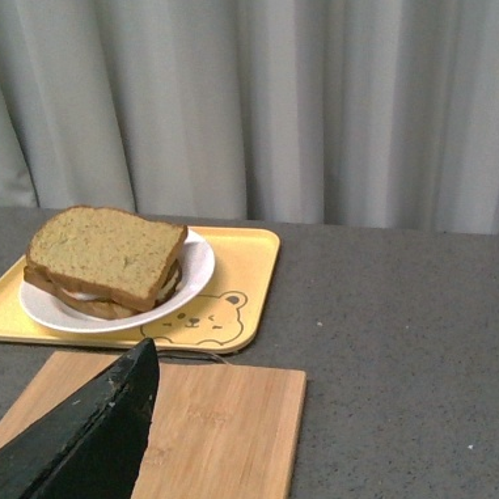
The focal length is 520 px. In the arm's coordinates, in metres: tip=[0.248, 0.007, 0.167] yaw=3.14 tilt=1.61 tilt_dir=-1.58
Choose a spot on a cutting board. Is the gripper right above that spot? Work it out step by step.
Cutting board: pixel (215, 474)
Spot straight below the gripper: below the picture
Offset right in the picture ≈ -0.089 m
Offset up in the picture ≈ 0.169 m
Picture right, in the arm's axes = (cos(yaw), sin(yaw)) = (cos(3.14), sin(3.14)) = (-1.000, 0.002)
Picture up, in the arm's axes = (-sin(yaw), cos(yaw)) = (-0.002, -1.000)
Move = offset right × picture right + offset up × picture up = -0.089 × (-1.000, 0.002) + 0.169 × (-0.002, -1.000) = (0.089, -0.169) m
New position = tip + move = (0.248, 0.007) + (0.089, -0.169) = (0.337, -0.162) m
Length of the move = √(0.089² + (-0.169)²) = 0.191 m
Lined up (within 0.02 m)? 0.191 ≥ 0.02, so no
